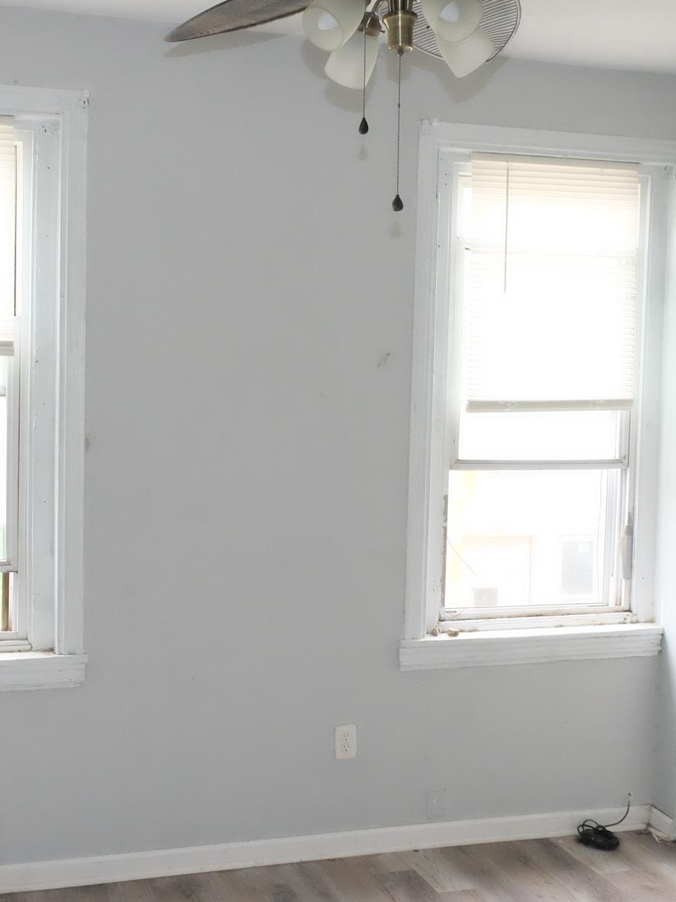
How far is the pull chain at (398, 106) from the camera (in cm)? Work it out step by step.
Edges: (398, 53), (397, 212)
Actual size ≈ 31.6 cm
Apparent size = √((398 - 397)² + (212 - 53)²) = 159 px
Focal length ≈ 1130 px
Depth = focal length · actual size / apparent size = 1130 · 31.6 / 159 = 224.6 cm
